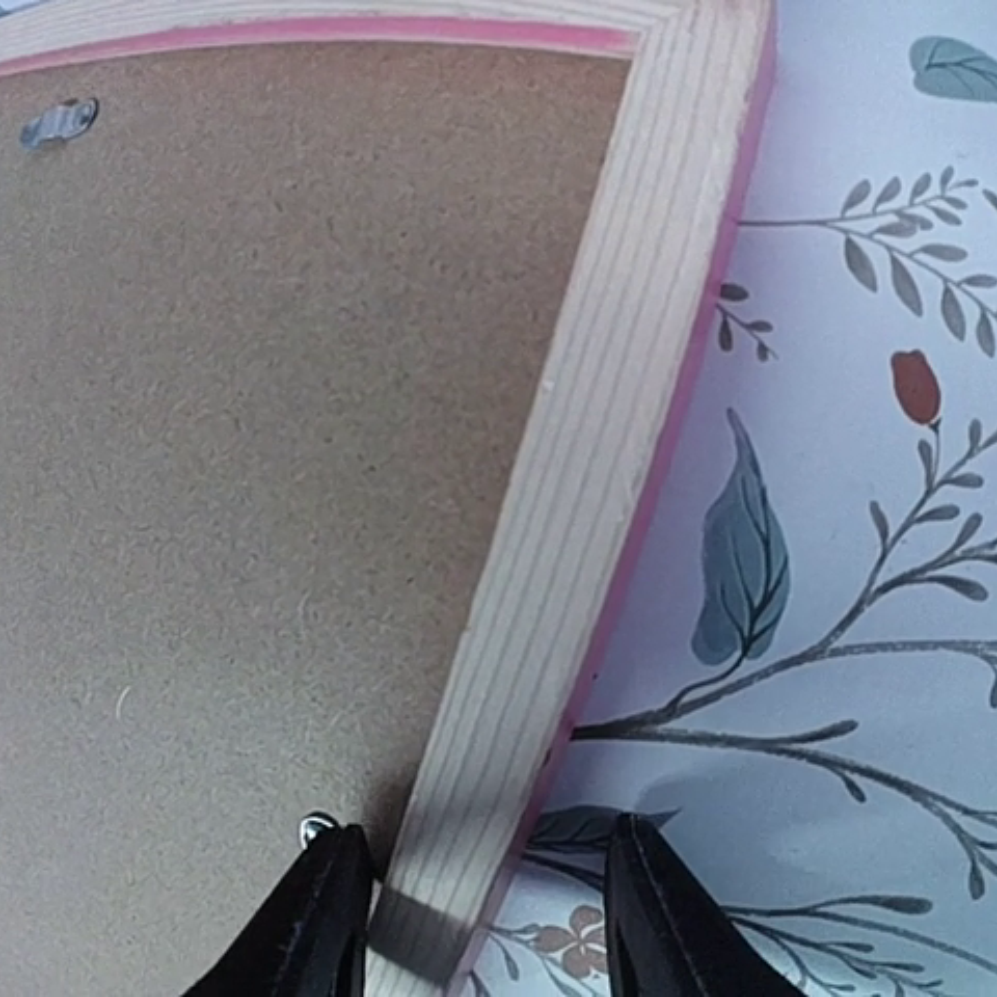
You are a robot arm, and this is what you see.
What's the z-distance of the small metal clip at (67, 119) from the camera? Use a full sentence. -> The camera is 12.7 cm from the small metal clip at (67, 119).
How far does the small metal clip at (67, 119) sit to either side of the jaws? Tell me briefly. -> 9.4 cm left, approximately.
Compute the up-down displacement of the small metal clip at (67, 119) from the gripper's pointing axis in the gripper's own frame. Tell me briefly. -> Shift 11.0 cm up to line up.
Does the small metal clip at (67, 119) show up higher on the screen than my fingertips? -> Yes.
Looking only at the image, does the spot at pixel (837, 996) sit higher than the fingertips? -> No.
